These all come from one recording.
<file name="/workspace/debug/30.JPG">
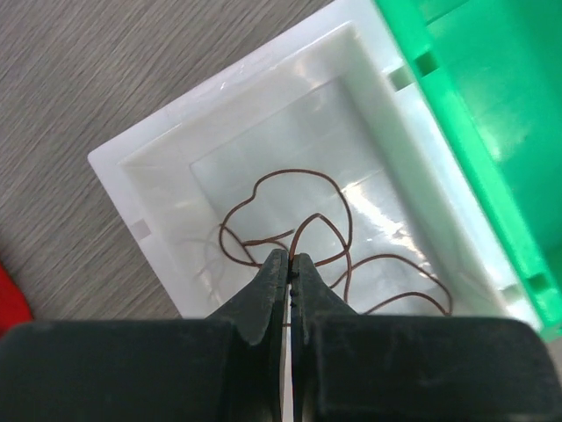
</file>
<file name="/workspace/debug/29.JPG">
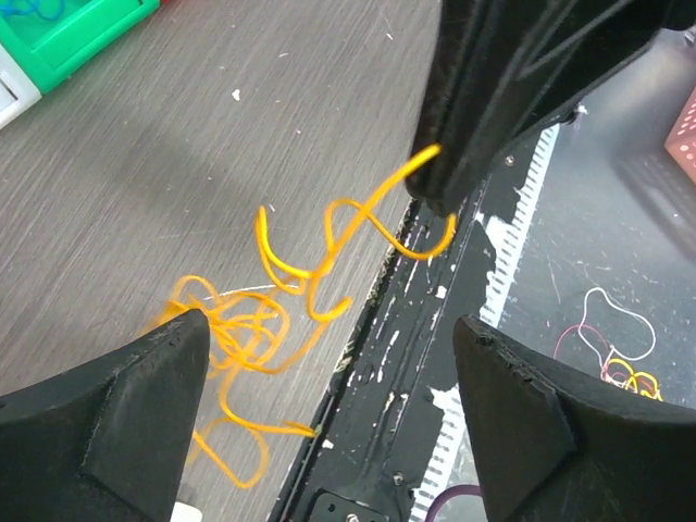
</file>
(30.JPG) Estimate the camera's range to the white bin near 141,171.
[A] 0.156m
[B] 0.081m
A

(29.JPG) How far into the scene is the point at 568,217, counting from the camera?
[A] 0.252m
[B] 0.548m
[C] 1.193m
B

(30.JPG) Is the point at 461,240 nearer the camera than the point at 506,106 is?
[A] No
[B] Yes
B

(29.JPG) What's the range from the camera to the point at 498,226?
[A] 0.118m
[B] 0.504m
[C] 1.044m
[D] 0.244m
B

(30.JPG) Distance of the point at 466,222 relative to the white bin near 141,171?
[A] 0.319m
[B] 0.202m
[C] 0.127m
C

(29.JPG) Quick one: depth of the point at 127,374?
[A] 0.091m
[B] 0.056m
A

